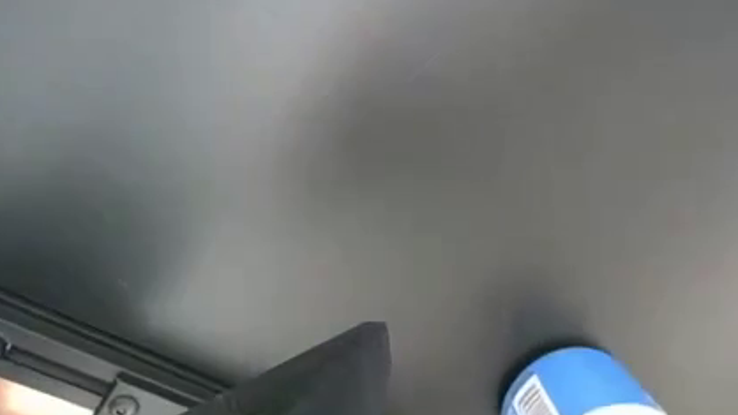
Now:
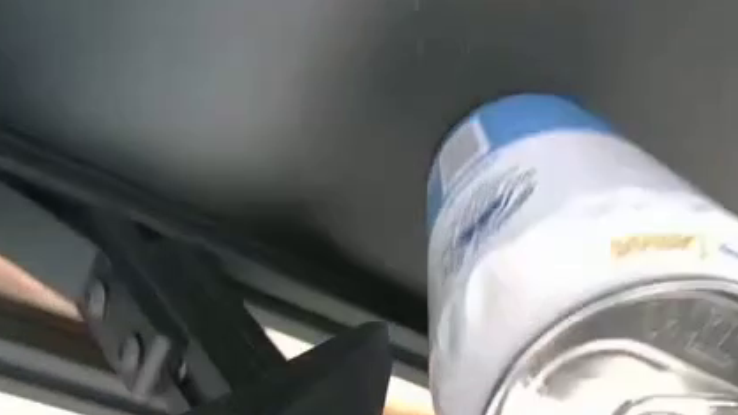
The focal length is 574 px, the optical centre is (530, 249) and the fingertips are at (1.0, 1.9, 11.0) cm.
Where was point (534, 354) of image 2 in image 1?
out of view
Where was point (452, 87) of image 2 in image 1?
[510, 339]
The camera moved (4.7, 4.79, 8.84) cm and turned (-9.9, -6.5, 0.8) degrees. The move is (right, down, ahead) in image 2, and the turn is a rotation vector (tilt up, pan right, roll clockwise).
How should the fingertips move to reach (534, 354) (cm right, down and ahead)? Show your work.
Same point in image 1: out of view, so can't triangulate
Estimated depth ≈ 7.9 cm
Right of the camera = (x - centre x) · depth / focal length = (534 - 530) · 7.9 / 574 = 0.1 cm
Down from the camera = (y - centre y) · depth / focal length = (354 - 249) · 7.9 / 574 = 1.4 cm
Offset = (right, down, depth) - fingertips = (0.1, 1.4, 7.9) - (1.0, 1.9, 11.0) = (-0.9, -0.5, -3.1) cm
If I closed now, would that point be between the fingertips? maybe
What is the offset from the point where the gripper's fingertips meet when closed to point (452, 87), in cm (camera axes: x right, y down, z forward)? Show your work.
Same point in image 1: (510, 339)
Lens distortion: small
With the camera's turn undone = (510, 339) rotated by (9.9, 6.5, -0.8) degrees = (576, 239)
Shift in y = 239 - 87 = 152 px
Pixels from centre = 239 - 249 = -10 px
Depth = (focal length · move down - pixels from centre · move ahead) / shift = (574 · 4.79 - (-10) · 8.84) / 152 = (2749.46 - (-88.4)) / 152 = 2837.86 / 152 = 18.7 cm
Right of the camera = (x - centre x) · depth / focal length = (452 - 530) · 18.7 / 574 = -2.5 cm
Down from the camera = (y - centre y) · depth / focal length = (87 - 249) · 18.7 / 574 = -5.3 cm
Offset = (right, down, depth) - fingertips = (-2.5, -5.3, 18.7) - (1.0, 1.9, 11.0) = (-3.5, -7.2, 7.7) cm
If I closed now, would that point be between the fingertips? no
